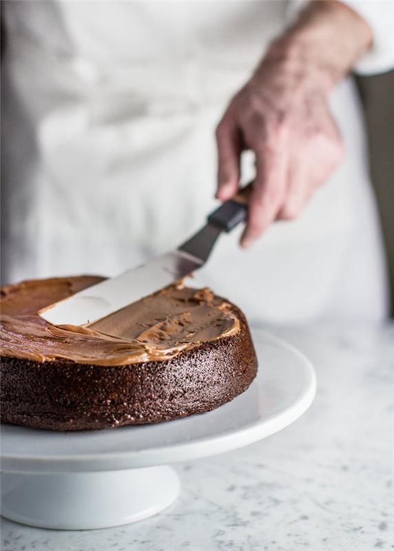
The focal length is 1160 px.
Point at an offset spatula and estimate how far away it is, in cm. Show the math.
Location: (149, 271)
Opposite edges: (56, 324), (246, 213)
Size in the image = √((246 − 56)² + (324 − 213)²) = 220 px
True size ≈ 18.0 cm
Distance = focal length × true size / size in the image = 1160 × 18.0 / 220 = 94.9 cm
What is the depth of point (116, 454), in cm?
77.1
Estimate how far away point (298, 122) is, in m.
1.073
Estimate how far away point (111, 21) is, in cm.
117.6
